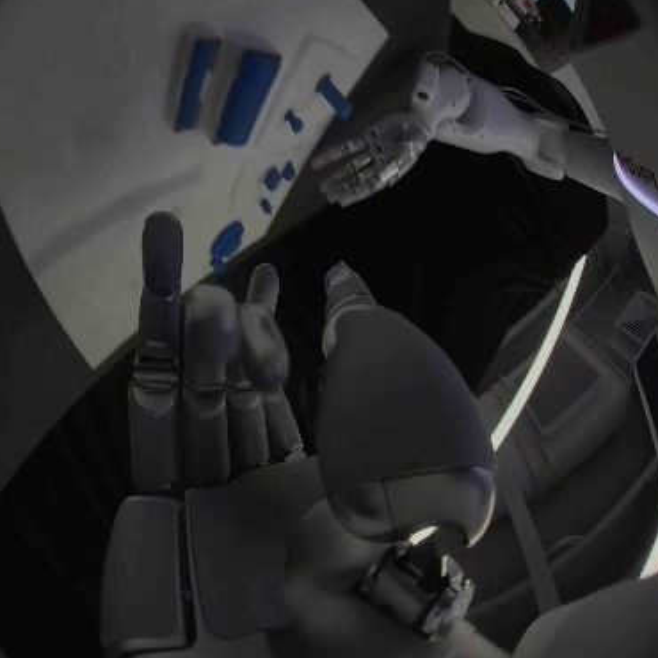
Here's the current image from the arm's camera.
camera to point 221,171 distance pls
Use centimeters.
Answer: 20.1 cm
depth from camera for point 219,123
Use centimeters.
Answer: 14.0 cm
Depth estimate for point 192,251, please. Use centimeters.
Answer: 27.0 cm
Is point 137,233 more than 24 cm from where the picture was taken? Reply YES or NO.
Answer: NO
